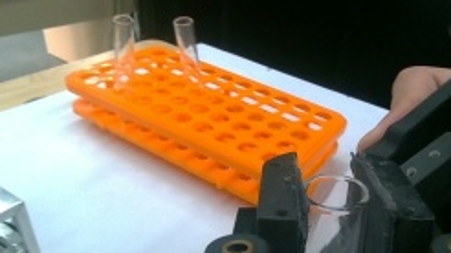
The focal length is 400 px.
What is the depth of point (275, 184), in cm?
9.6
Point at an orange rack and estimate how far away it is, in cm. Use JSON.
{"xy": [217, 121], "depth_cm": 33.4}
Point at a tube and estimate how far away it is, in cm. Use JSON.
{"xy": [338, 197], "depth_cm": 9.5}
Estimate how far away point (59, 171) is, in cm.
33.3
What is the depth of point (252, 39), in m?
1.324
